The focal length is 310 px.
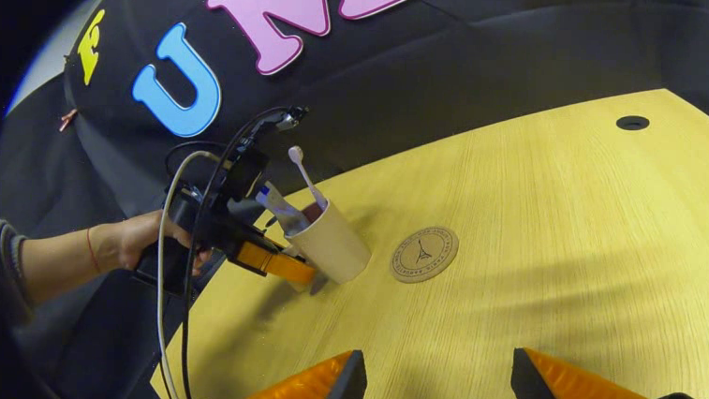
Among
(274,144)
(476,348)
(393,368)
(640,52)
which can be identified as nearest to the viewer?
(476,348)

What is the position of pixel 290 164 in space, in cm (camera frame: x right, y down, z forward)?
(-16.6, -10.3, 76.1)

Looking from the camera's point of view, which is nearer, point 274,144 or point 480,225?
point 480,225

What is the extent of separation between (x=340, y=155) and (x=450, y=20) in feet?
1.361

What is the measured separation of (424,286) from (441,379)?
124 millimetres

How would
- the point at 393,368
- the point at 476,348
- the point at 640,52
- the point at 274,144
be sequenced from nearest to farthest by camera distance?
the point at 476,348
the point at 393,368
the point at 640,52
the point at 274,144

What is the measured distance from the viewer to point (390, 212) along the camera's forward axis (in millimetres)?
481

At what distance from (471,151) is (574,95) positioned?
0.796ft

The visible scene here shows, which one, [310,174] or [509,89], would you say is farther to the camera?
[310,174]

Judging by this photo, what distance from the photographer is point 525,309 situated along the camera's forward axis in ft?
0.683

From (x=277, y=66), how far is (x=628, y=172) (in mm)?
629

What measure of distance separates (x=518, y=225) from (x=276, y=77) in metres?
0.549

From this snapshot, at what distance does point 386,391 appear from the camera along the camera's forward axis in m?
0.221

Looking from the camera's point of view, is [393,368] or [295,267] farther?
[295,267]

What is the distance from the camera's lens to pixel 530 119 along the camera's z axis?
0.469 m

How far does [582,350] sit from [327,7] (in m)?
0.632

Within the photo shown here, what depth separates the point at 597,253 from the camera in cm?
20.2

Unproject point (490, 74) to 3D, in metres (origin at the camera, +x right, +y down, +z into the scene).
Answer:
(0.225, -0.260, 0.455)

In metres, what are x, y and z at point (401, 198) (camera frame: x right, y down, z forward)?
(0.078, -0.003, 0.498)

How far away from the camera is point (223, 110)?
26.11 inches

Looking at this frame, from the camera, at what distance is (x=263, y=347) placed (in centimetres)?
38.6

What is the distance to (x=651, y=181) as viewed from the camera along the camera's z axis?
0.209 m

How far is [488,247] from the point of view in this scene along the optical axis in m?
0.297
